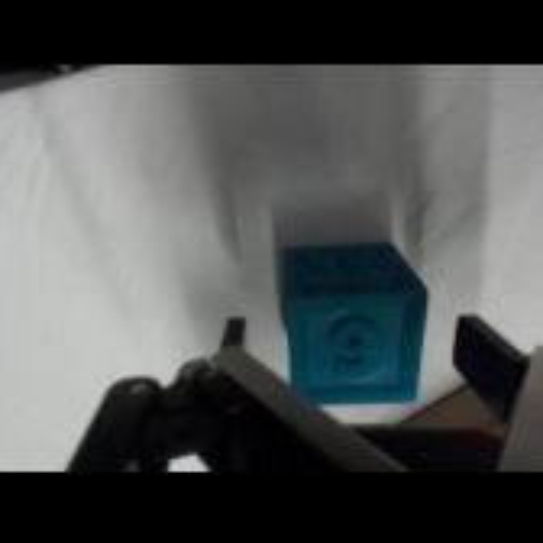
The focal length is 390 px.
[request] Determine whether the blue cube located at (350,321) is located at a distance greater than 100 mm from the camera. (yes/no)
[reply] Yes
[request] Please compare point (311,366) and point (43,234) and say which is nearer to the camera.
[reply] Point (311,366)
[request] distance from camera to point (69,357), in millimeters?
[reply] About 228 mm
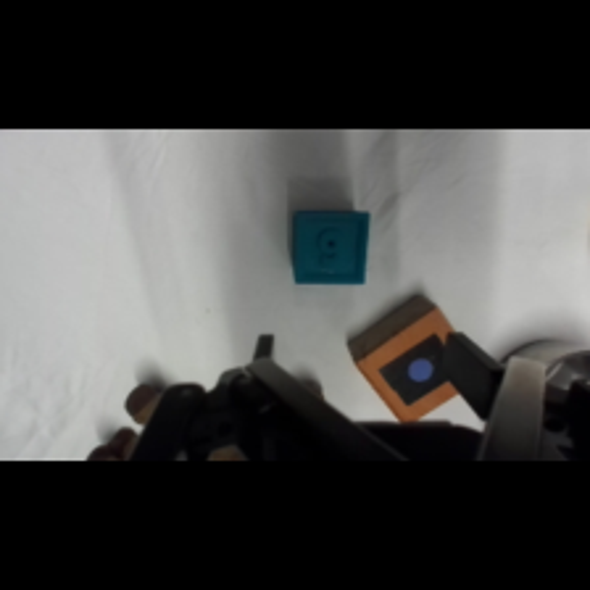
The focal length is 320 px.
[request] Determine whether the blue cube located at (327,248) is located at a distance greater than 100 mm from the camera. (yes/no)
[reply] Yes
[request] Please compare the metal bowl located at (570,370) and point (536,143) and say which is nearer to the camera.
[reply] Point (536,143)
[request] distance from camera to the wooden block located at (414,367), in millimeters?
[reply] About 286 mm
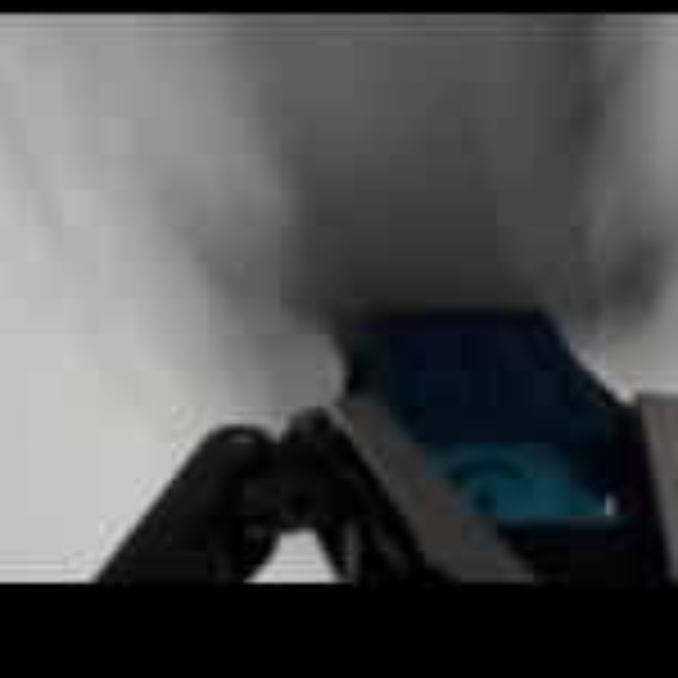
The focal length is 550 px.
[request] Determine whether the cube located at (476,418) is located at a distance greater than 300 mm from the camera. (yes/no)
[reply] No
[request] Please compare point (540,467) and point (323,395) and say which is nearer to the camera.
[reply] Point (540,467)
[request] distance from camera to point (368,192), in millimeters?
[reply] About 145 mm
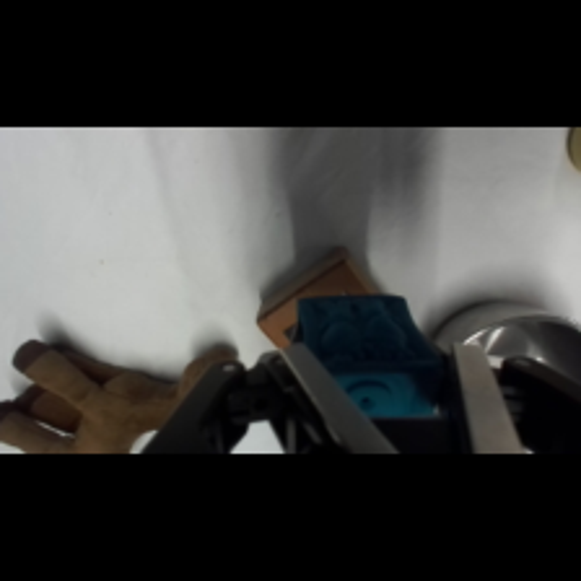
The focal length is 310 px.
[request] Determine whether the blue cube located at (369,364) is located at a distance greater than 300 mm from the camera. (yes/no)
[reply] No
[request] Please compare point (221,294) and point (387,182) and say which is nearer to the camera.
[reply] Point (387,182)
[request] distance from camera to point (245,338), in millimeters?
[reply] About 292 mm
